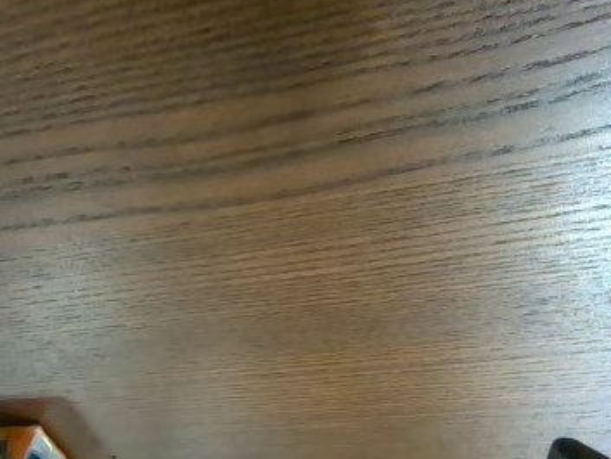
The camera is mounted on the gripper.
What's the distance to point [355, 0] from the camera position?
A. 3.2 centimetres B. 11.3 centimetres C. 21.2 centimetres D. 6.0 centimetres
B. 11.3 centimetres
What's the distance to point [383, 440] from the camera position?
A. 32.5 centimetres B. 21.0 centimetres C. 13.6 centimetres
B. 21.0 centimetres
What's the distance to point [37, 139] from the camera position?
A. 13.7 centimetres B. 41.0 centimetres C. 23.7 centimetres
A. 13.7 centimetres
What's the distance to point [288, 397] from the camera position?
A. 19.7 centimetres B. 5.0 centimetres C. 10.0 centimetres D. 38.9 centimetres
A. 19.7 centimetres
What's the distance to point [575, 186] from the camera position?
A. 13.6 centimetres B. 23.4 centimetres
A. 13.6 centimetres
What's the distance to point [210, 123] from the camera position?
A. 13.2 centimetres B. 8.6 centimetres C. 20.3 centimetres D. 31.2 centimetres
A. 13.2 centimetres
